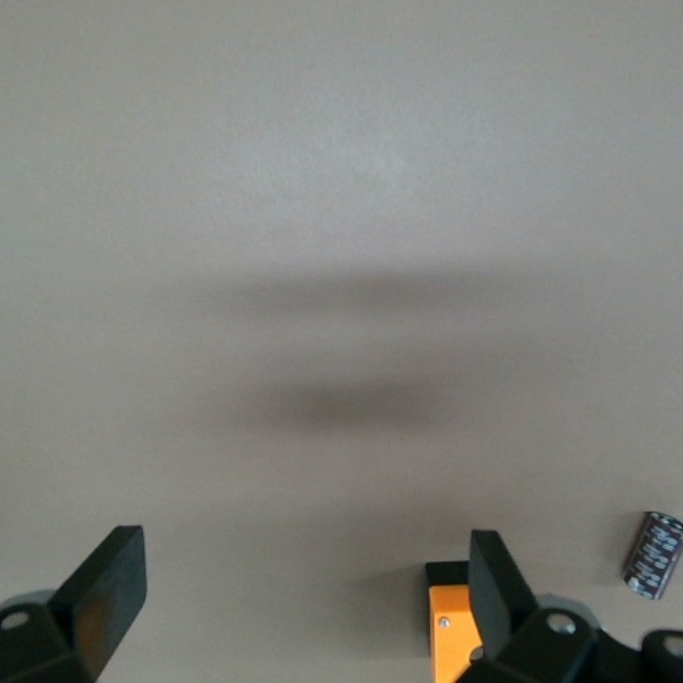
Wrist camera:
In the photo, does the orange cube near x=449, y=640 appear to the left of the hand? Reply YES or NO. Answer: NO.
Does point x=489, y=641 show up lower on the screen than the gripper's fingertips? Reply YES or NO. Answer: YES.
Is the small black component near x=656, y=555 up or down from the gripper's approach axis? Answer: Down.
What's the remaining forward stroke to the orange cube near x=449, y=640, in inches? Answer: About 8.6 in.
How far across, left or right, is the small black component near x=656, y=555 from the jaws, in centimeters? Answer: 25.2 cm right.
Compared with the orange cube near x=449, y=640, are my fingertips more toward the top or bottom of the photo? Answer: Top.
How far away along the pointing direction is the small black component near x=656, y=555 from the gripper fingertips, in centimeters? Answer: About 24.7 cm.
